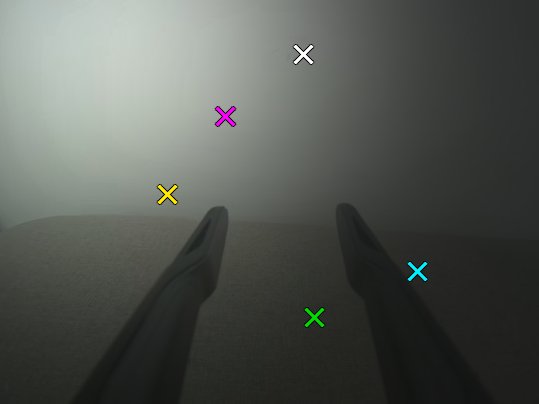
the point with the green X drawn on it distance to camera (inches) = 10.9
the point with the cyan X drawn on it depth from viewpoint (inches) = 13.5
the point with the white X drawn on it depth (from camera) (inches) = 18.7
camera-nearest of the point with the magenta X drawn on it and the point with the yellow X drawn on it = point with the magenta X drawn on it
